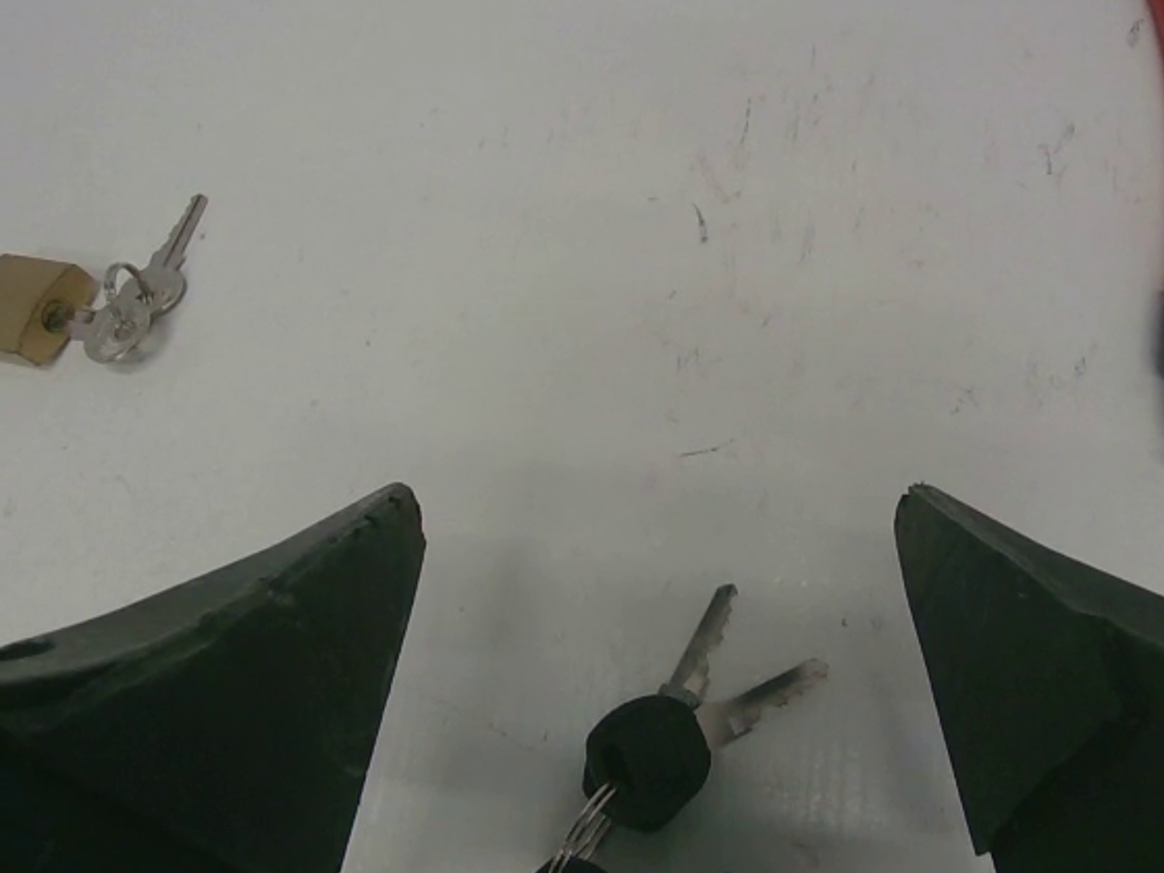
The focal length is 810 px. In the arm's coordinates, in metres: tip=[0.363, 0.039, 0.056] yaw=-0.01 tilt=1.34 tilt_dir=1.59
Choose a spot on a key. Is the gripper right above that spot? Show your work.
Key: at (649, 751)
Spot straight below the gripper: (678, 566)
Offset right in the picture: about -0.005 m
Offset up in the picture: about -0.041 m
Picture right, in the arm's axes = (cos(yaw), sin(yaw)) = (cos(-0.01), sin(-0.01)) = (1.000, -0.010)
Picture up, in the arm's axes = (-sin(yaw), cos(yaw)) = (0.010, 1.000)
Move = offset right * picture right + offset up * picture up = -0.005 * (1.000, -0.010) + (-0.041) * (0.010, 1.000) = (-0.005, -0.041) m
Goal = tip + move = (0.363, 0.039) + (-0.005, -0.041) = (0.358, -0.002) m
Distance to move = sqrt((-0.005)^2 + (-0.041)^2) = 0.041 m
Lined up (within 0.02 m)? 0.041 >= 0.02, so no
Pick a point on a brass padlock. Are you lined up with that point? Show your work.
Brass padlock: at (44, 294)
Spot straight below the gripper: (678, 566)
Offset right in the picture: about -0.173 m
Offset up in the picture: about 0.073 m
Picture right, in the arm's axes = (cos(yaw), sin(yaw)) = (cos(-0.01), sin(-0.01)) = (1.000, -0.010)
Picture up, in the arm's axes = (-sin(yaw), cos(yaw)) = (0.010, 1.000)
Move = offset right * picture right + offset up * picture up = -0.173 * (1.000, -0.010) + 0.073 * (0.010, 1.000) = (-0.172, 0.075) m
Goal = tip + move = (0.363, 0.039) + (-0.172, 0.075) = (0.191, 0.114) m
Distance to move = sqrt((-0.172)^2 + 0.075^2) = 0.188 m
Lined up (within 0.02 m)? 0.188 >= 0.02, so no
